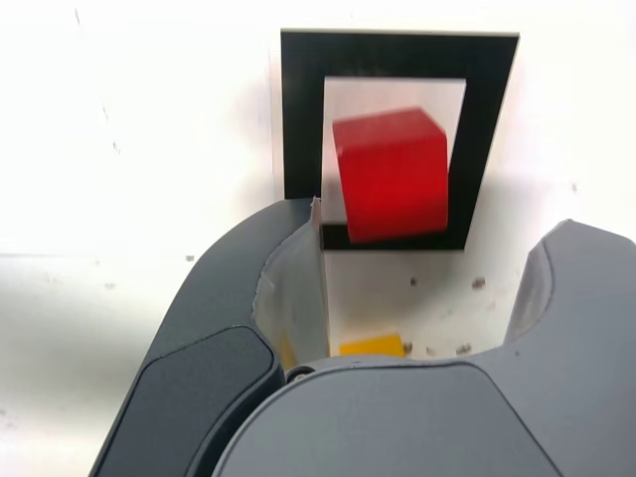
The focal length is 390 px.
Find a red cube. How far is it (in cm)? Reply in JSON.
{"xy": [392, 153], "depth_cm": 14.1}
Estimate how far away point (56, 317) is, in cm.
23.2
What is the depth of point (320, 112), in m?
0.172
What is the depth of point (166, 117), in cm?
17.2
